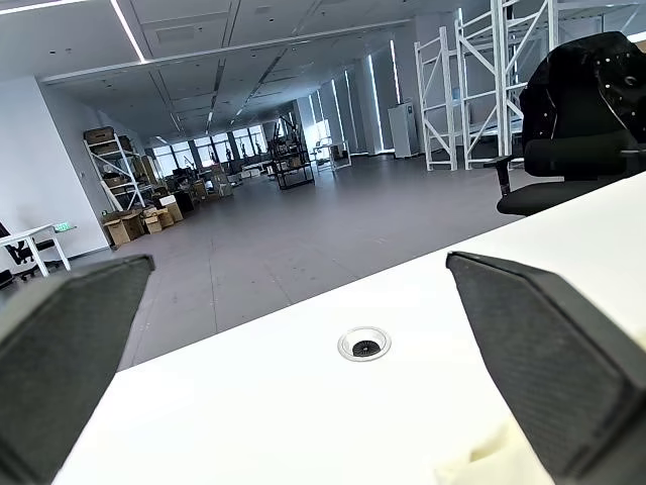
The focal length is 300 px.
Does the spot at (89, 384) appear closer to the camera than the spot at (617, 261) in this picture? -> Yes
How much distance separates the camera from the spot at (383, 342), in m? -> 0.355
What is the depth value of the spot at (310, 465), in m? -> 0.242
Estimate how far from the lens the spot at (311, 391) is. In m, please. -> 0.312
